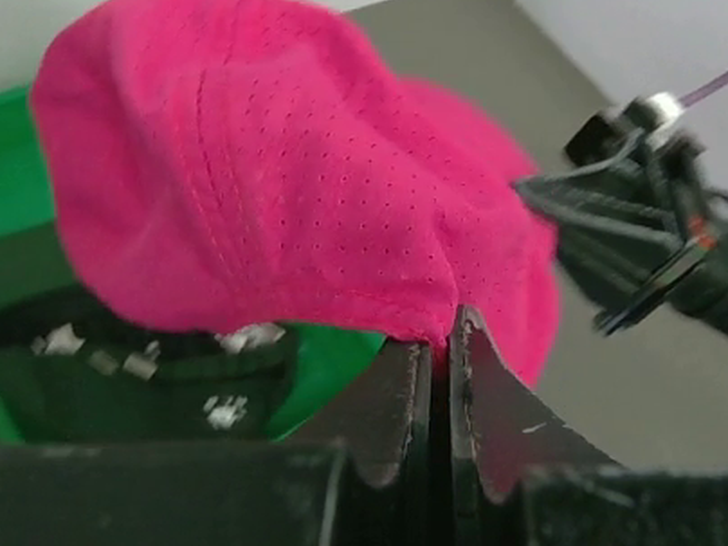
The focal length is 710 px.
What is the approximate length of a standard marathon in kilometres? About 42.2 kilometres.
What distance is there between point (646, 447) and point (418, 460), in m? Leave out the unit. 0.599
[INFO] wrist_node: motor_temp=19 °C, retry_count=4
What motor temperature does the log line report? 19 °C
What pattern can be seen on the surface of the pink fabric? Rows of small dot-like holes.
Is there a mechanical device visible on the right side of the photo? Yes, a dark mechanical device is visible on the right side.
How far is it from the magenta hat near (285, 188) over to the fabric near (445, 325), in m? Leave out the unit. 0.043
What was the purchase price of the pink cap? The photo cannot show that.
